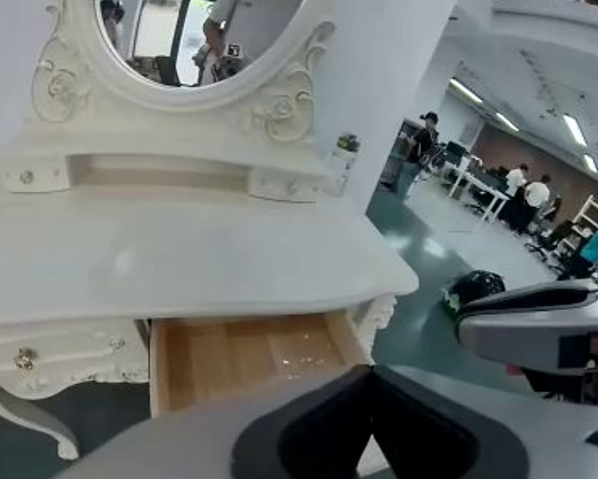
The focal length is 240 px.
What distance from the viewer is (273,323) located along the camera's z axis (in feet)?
1.52

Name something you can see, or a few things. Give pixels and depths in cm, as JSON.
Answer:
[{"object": "open drawer", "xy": [253, 352], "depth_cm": 40.8}]

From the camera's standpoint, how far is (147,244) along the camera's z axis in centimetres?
37.6

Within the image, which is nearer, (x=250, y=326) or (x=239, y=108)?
(x=250, y=326)

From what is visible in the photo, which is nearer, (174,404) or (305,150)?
(174,404)

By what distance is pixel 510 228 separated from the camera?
3802mm

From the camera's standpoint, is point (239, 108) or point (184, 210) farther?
point (239, 108)

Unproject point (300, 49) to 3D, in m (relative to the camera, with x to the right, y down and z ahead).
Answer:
(-0.018, -0.420, 0.476)

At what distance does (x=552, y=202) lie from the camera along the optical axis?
3.23 metres

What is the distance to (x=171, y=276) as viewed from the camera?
1.101 ft

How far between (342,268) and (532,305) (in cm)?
32.5

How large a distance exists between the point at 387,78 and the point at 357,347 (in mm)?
684

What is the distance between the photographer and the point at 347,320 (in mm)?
410

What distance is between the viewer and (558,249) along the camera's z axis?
3007mm

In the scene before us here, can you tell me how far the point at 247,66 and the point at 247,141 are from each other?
167 millimetres

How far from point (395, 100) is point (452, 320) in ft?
4.82

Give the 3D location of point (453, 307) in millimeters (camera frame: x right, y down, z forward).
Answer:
(1016, 461, 1370)

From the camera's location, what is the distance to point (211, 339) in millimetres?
412
